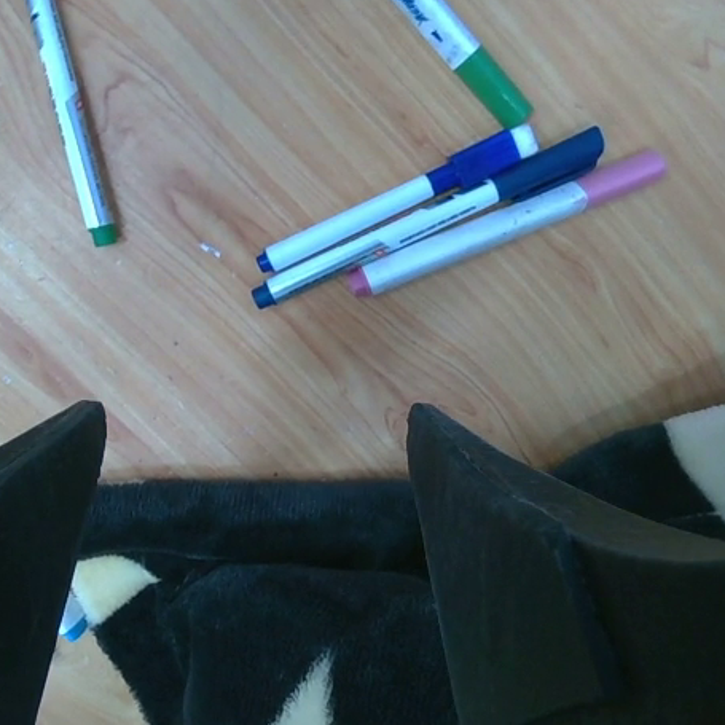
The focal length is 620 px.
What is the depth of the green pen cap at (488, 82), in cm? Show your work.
True span: about 3.0 cm
Edge pixels: (468, 59), (523, 121)
Apparent span = sqrt((523 - 468)^2 + (121 - 59)^2) = 83 px
Depth = focal length * true span / apparent span = 620 * 3.0 / 83 = 22.4 cm
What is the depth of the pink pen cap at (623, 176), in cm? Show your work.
True span: about 3.1 cm
Edge pixels: (585, 192), (665, 160)
Apparent span = sqrt((665 - 585)^2 + (192 - 160)^2) = 86 px
Depth = focal length * true span / apparent span = 620 * 3.1 / 86 = 22.3 cm
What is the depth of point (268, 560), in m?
0.245
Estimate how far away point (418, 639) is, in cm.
19.4
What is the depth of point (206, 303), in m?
0.252
